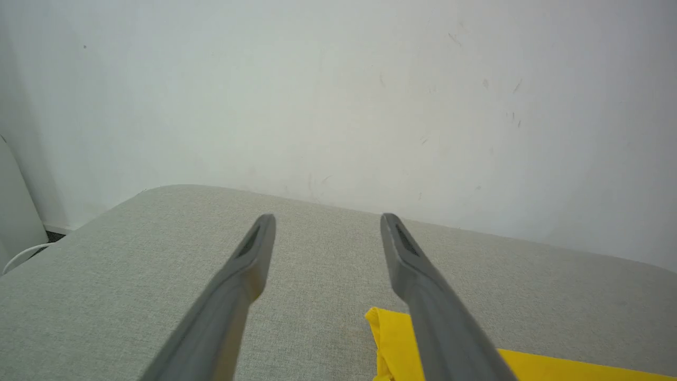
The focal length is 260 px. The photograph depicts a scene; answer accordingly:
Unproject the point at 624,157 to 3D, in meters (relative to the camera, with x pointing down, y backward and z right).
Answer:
(-0.057, -0.533, 0.629)

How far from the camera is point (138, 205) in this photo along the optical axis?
0.410m

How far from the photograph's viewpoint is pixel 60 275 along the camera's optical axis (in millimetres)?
261

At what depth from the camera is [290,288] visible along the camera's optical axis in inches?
10.70

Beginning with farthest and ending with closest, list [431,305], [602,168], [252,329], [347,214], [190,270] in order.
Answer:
1. [602,168]
2. [347,214]
3. [190,270]
4. [252,329]
5. [431,305]

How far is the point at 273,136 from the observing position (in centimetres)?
58.5

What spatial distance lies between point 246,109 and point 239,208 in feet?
0.803

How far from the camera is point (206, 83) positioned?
544 mm

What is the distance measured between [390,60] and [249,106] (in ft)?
0.995

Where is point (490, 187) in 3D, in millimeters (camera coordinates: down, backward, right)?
(9, -593, 354)

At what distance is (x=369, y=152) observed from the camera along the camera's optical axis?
0.579 m

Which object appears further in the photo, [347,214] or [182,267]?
[347,214]

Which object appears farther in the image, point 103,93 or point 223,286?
point 103,93

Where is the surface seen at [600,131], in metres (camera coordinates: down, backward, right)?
(-0.108, -0.512, 0.548)

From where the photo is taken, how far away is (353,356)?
21.6cm

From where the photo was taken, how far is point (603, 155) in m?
0.536

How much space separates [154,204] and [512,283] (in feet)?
1.749

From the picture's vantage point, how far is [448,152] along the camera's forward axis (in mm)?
563

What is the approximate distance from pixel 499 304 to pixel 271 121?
0.509 m

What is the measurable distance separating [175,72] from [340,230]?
0.482 m

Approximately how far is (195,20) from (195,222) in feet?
1.282

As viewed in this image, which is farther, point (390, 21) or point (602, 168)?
point (602, 168)

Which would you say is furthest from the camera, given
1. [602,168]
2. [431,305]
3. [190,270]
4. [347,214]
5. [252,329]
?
[602,168]
